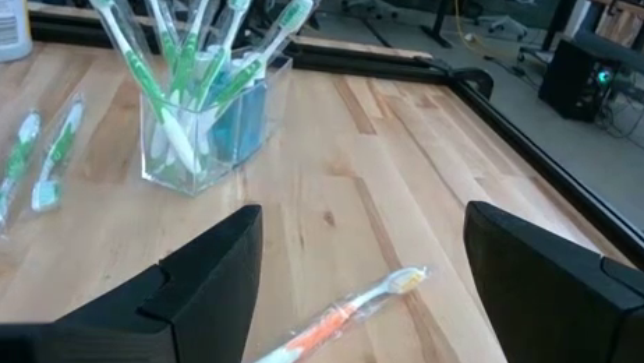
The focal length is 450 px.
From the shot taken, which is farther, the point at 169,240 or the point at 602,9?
the point at 602,9

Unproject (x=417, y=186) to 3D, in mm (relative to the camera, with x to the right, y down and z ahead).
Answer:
(97, 4, 462)

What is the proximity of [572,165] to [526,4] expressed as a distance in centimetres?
325.6

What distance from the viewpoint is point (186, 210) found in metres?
0.37

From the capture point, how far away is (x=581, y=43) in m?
3.13

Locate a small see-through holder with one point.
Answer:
[198, 131]

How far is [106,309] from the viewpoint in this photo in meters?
0.06

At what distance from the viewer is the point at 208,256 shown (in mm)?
80

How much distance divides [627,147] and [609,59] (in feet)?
1.95

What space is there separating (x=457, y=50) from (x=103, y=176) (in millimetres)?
4373

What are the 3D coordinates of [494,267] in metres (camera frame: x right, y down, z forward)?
(0.038, 0.019, 0.101)

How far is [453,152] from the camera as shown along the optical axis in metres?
0.54

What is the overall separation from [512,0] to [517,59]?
47.32 inches

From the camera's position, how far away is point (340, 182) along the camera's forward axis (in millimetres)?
445

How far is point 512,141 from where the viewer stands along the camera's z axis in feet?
1.93

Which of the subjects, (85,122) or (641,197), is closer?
(85,122)

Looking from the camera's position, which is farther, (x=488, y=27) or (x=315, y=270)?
(x=488, y=27)

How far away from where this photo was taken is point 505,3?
509.2 cm
